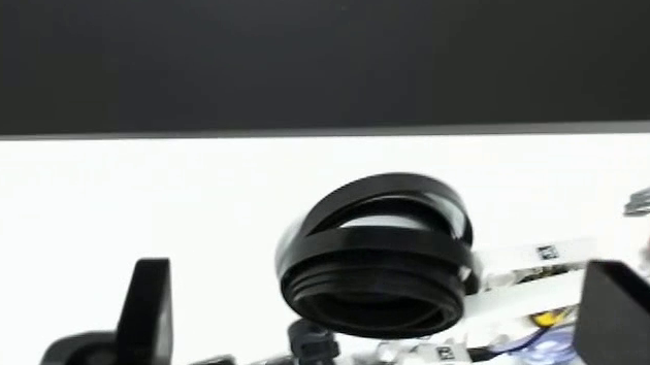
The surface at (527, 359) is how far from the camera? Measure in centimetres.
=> 105.0cm
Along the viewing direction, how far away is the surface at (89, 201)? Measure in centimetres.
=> 74.7cm
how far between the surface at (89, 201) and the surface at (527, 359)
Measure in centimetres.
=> 63.0cm
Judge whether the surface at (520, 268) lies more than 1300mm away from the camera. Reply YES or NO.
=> NO
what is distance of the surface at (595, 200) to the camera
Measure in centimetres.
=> 87.7cm
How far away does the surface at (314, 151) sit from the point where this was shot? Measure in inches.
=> 29.6in
